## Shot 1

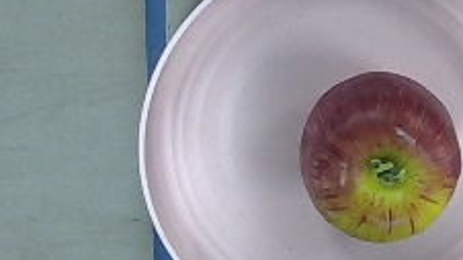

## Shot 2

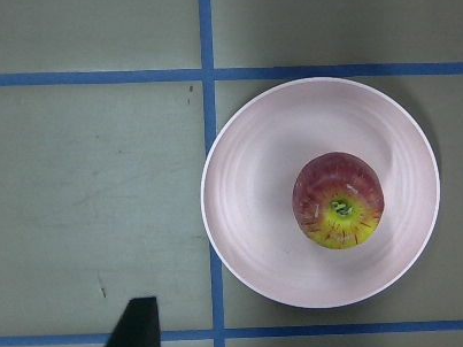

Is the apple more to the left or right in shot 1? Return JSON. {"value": "right"}
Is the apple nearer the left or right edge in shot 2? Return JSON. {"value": "right"}
